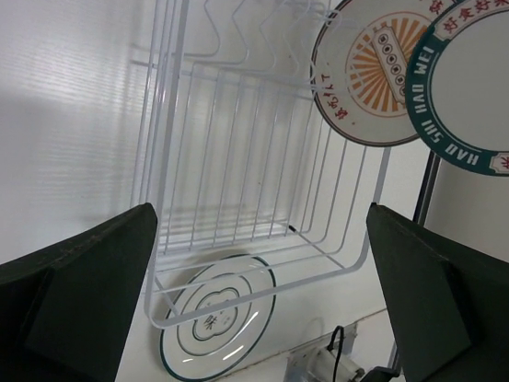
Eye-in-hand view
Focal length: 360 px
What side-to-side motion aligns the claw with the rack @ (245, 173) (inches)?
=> Left 1.2 in.
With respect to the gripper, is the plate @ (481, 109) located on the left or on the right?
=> Right.
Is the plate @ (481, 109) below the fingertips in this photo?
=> No.
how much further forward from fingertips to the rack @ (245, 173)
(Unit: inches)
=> Around 8.2 in.
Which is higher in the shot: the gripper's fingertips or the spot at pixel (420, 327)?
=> The gripper's fingertips.
